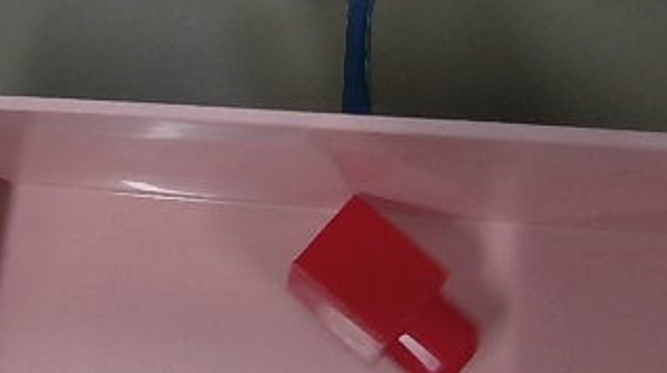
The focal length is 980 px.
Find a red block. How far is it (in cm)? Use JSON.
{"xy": [363, 275], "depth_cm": 30.3}
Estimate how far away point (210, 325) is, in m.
0.339
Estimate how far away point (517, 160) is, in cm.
24.4
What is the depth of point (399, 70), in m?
0.344
